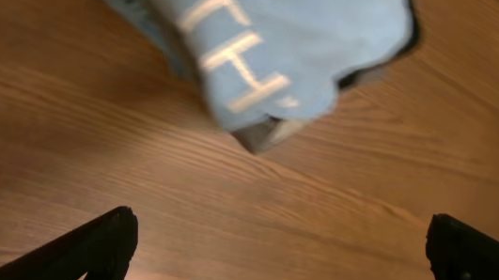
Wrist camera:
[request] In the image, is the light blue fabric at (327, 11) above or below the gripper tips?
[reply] above
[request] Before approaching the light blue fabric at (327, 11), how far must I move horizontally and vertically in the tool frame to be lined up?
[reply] 1.1 inches right / 1.9 inches up
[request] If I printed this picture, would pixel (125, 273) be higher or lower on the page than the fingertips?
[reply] lower
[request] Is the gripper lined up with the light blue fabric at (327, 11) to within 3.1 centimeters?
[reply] no
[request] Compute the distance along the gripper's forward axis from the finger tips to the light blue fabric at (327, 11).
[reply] approximately 5.0 inches
